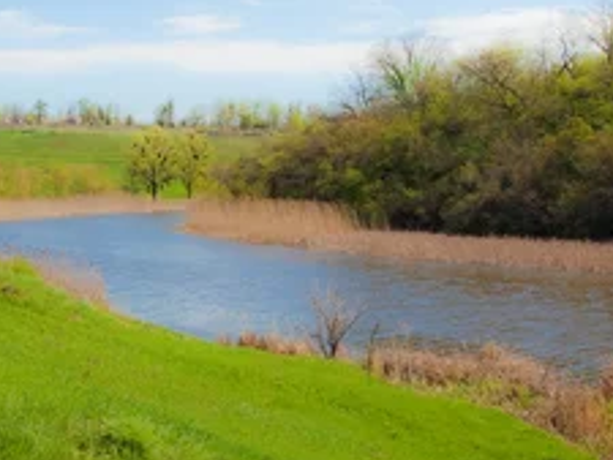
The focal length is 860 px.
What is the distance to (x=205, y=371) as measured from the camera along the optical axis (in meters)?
15.9

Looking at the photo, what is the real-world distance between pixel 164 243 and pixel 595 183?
2676 centimetres

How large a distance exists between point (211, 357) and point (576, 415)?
715 cm

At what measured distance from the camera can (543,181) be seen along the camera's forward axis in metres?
59.2

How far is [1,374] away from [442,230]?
56380mm

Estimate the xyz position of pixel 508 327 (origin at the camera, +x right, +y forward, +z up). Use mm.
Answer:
(6559, 30129, -3174)

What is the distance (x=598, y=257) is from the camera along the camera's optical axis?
1801 inches

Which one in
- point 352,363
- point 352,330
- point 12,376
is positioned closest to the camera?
point 12,376

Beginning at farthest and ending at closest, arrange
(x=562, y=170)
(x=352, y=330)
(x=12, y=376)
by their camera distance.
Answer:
(x=562, y=170)
(x=352, y=330)
(x=12, y=376)

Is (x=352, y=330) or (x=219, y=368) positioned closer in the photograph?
(x=219, y=368)

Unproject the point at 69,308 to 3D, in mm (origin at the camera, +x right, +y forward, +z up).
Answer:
(-5190, 18538, -1713)

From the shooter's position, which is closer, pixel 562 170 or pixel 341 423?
pixel 341 423

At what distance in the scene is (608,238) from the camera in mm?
54836

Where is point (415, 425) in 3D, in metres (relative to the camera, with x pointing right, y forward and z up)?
(1.75, 15.17, -3.25)

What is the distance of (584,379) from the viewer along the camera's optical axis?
22752 mm

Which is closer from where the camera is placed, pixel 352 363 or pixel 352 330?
pixel 352 363

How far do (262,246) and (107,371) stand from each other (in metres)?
41.1

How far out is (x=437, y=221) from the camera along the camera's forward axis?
67502 mm

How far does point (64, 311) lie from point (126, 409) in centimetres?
765

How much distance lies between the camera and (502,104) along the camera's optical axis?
7174cm

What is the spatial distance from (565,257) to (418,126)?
97.0 ft

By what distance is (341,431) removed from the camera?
1382 centimetres

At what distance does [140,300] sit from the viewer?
3376 cm
